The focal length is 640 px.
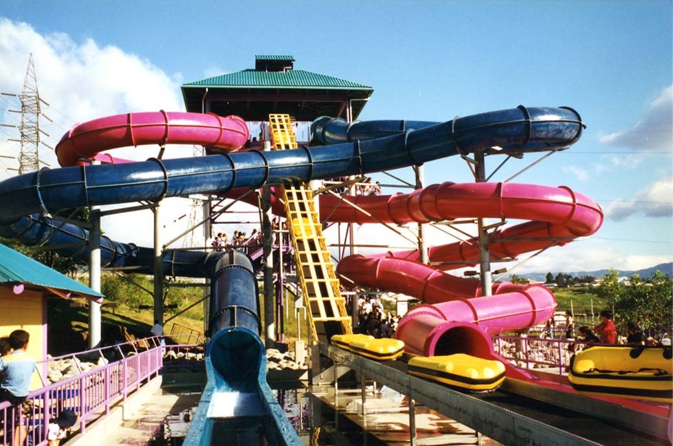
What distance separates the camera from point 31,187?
13.4 m

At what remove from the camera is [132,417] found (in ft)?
34.2

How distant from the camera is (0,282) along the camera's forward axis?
7.98 m

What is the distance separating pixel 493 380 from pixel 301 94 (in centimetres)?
1979

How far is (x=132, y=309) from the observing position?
31406 mm

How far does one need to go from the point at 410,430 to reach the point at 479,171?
368 inches

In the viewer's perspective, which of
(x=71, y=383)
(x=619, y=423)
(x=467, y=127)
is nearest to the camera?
(x=619, y=423)

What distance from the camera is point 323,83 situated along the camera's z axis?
2541 centimetres

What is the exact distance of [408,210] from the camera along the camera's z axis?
17.1 metres

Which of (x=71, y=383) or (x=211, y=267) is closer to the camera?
(x=71, y=383)

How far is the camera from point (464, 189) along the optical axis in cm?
1493

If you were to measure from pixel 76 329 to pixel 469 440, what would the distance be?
16.6m

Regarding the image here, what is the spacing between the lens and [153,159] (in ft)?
47.0

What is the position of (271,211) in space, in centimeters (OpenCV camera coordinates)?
(-187, -33, 1845)

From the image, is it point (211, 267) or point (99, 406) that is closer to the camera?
point (99, 406)

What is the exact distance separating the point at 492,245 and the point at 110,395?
39.7 ft

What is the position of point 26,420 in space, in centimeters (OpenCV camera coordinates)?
(-317, 202, 657)

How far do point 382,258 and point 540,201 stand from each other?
5.53 m

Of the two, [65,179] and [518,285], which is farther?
[518,285]

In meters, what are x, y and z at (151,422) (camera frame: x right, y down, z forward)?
(-2.89, 3.11, 10.01)

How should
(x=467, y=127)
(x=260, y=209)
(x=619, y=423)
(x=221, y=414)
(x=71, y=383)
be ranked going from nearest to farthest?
(x=619, y=423) < (x=71, y=383) < (x=221, y=414) < (x=467, y=127) < (x=260, y=209)

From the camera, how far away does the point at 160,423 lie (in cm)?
992

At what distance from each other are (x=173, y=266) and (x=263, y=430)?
12.0m
